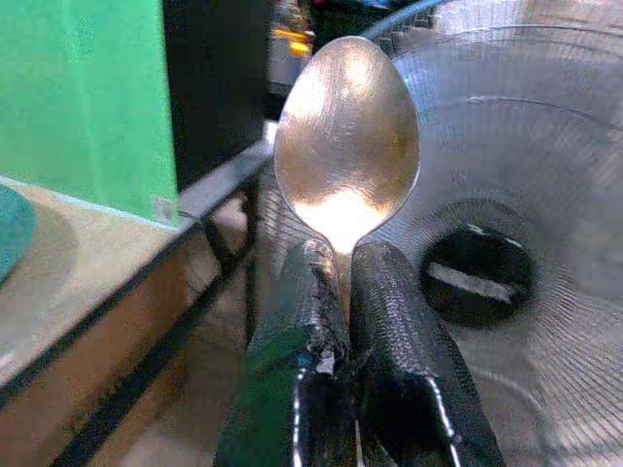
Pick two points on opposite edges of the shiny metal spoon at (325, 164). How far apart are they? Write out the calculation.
True size ~ 4.2 cm
Edges: (275, 140), (403, 202)
Apparent size = sqrt((403 - 275)**2 + (202 - 140)**2) = 142 px
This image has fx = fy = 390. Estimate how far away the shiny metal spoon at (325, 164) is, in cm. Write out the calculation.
Distance from the camera = focal length * true size / apparent size = 390 * 4.2 / 142 = 11.5 cm
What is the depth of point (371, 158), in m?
0.112
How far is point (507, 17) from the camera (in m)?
0.266
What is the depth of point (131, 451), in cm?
78.7
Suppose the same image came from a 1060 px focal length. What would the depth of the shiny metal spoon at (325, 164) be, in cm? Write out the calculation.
Distance from the camera = focal length * true size / apparent size = 1060 * 4.2 / 142 = 31.4 cm
